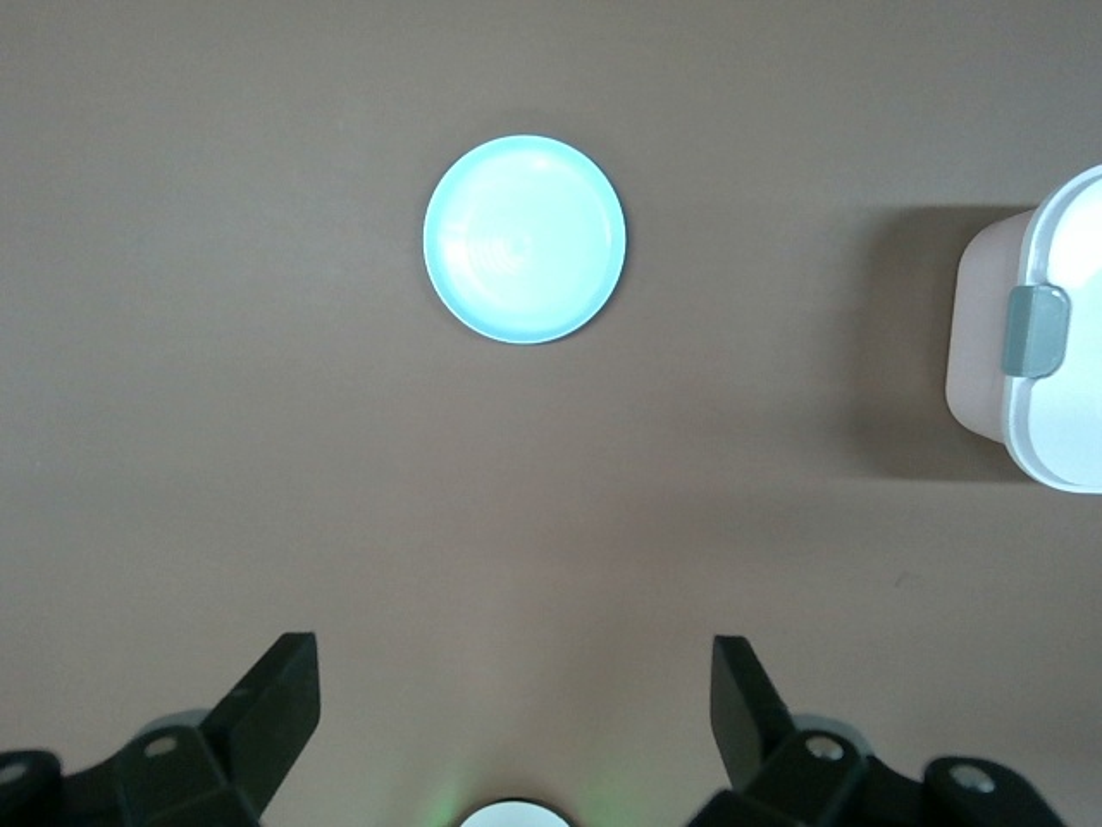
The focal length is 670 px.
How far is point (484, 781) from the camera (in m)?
0.715
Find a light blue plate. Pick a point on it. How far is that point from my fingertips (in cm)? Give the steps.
Where the fingertips would meet: at (514, 673), depth: about 16.4 cm
Light blue plate: at (526, 236), depth: about 61.9 cm
Forward = object depth - fingertip depth = 61.9 - 16.4 = 45.5 cm
Right of the fingertips: about -1.8 cm
Down from the fingertips: about -23.3 cm
Total distance = sqrt(forward^2 + right^2 + down^2) = sqrt(45.5^2 + (-1.8)^2 + (-23.3)^2) = 51.2 cm
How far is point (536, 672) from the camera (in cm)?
69.3
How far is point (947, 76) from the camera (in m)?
0.592
